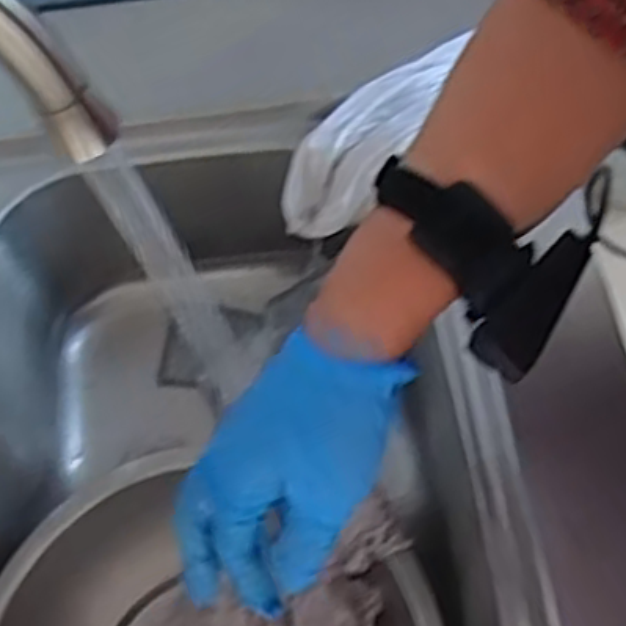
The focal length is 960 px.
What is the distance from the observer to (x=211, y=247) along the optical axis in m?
0.790

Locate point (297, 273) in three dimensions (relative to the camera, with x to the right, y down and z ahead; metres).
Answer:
(-0.013, -0.033, 0.796)

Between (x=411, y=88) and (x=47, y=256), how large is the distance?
296 mm

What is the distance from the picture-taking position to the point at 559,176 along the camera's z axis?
1.413 ft

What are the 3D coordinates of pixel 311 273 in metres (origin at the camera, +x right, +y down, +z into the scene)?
(-0.001, -0.033, 0.786)

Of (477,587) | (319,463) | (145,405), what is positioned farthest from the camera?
(145,405)

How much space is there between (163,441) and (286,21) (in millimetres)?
342

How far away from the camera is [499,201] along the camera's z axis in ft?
1.405

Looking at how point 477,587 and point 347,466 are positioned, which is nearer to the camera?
point 347,466

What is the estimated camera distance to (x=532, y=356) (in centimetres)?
43.5

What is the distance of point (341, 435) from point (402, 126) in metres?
0.299

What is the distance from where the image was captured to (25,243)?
694 millimetres

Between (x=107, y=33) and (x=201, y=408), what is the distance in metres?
0.306

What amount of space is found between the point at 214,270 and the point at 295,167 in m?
0.148

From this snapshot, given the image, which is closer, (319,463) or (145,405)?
(319,463)

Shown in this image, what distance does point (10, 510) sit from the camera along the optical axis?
68.4cm

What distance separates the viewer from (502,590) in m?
0.556

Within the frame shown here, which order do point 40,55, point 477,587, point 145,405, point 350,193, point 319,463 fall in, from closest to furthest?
point 40,55 < point 319,463 < point 477,587 < point 350,193 < point 145,405

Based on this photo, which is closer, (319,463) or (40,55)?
(40,55)

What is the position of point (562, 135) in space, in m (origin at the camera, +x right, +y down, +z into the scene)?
(0.111, -0.079, 0.421)

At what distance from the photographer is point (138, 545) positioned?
2.301 ft

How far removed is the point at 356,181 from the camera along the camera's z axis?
0.649 meters

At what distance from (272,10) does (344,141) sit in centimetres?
13.4
